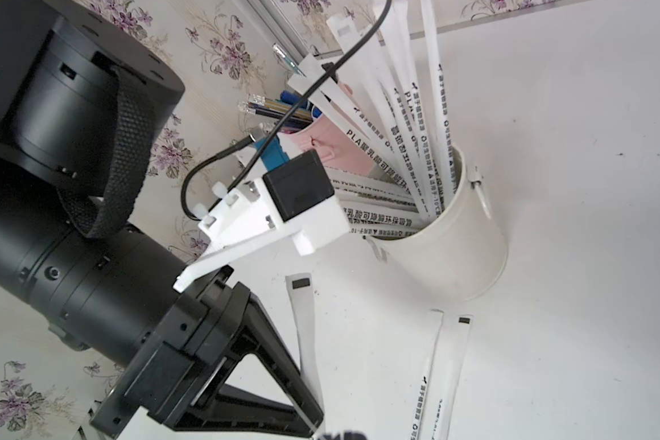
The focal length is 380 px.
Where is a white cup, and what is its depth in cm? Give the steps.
Location: (453, 256)
Endpoints: (414, 277), (488, 199)
Span in the image = sqrt((488 - 414)^2 + (277 - 199)^2) = 108 px
Real span: about 8.2 cm
Depth = focal length * real span / span in the image = 380 * 8.2 / 108 = 28.9 cm
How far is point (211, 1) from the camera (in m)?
0.697
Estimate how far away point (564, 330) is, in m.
0.296
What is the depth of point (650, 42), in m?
0.363
